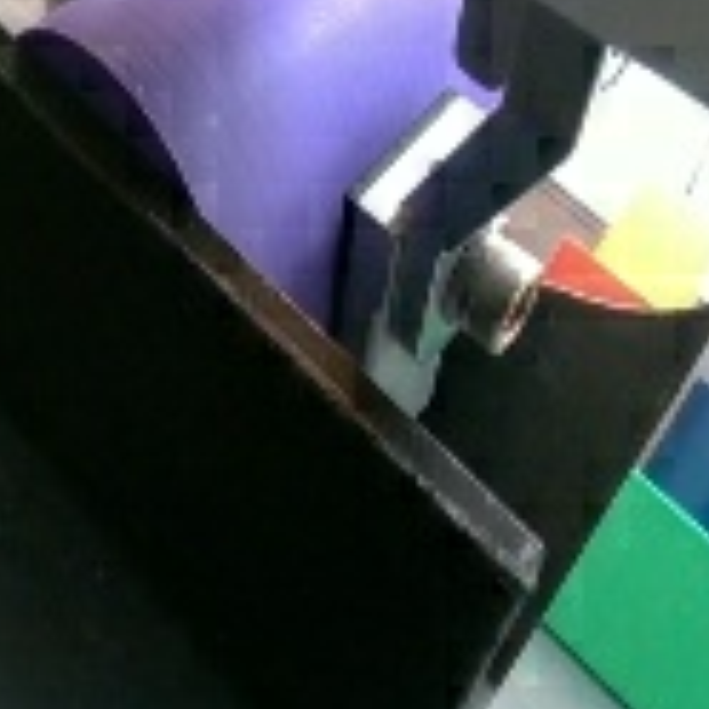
**Question:** How far back from the lens is pixel (100, 288)?
**Answer:** 0.105 m

**Question:** Tell me how far into the scene pixel (111, 100) sits, measured from the camera.
**Answer:** 0.102 m

**Question:** How far away from the viewer does pixel (128, 328) sit?
**Answer:** 0.104 m

